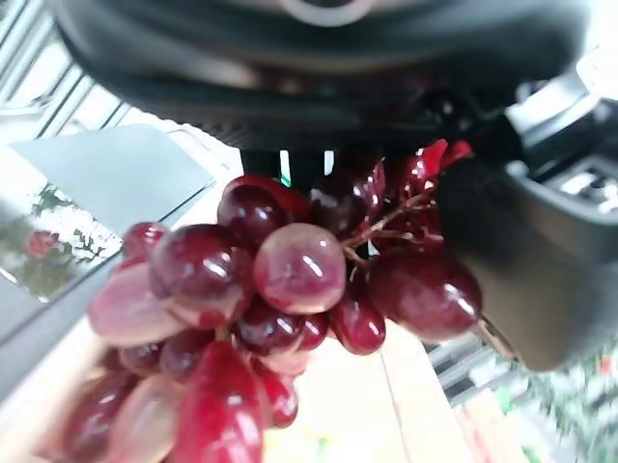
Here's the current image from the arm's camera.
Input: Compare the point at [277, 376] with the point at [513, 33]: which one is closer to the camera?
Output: point at [513, 33]
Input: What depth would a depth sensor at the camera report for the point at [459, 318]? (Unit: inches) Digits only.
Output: 3
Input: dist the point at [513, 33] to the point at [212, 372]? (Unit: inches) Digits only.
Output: 3
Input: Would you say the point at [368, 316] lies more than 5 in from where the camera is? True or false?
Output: false
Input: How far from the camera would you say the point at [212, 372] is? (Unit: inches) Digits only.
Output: 3
